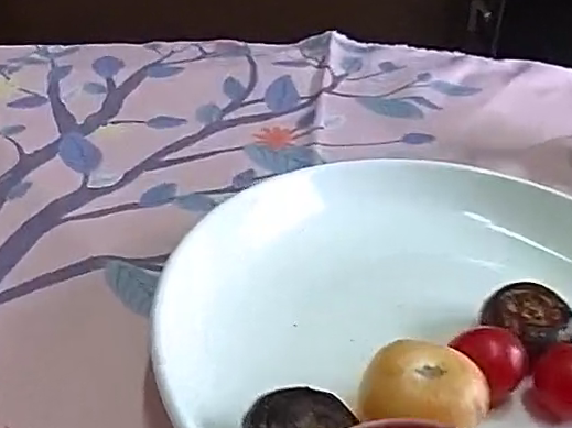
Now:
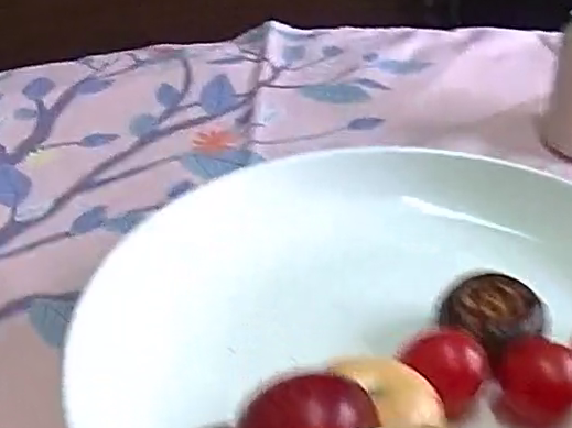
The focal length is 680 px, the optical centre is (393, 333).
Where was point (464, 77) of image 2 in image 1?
[509, 106]
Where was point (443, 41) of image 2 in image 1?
[492, 69]
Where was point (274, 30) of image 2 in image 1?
[335, 39]
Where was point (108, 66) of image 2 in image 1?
[175, 54]
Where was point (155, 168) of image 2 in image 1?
[221, 155]
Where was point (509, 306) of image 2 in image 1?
[548, 315]
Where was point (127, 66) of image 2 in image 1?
[194, 56]
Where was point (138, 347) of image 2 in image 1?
[215, 312]
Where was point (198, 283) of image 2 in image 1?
[269, 263]
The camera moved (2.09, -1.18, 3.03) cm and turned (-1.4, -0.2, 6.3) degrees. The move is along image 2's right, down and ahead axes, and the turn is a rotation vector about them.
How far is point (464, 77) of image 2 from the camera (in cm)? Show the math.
Same point in image 1: (509, 106)
Lens distortion: too large to triangulate
Estimated depth ≈ 48.5 cm
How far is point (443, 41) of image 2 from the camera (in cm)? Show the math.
Same point in image 1: (492, 69)
Lens distortion: too large to triangulate
Estimated depth ≈ 54.0 cm
